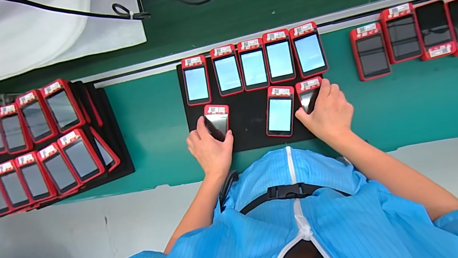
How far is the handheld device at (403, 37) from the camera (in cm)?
53.2
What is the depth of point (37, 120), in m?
0.570
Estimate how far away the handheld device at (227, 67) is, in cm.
58.3
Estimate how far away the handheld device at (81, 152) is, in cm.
56.7
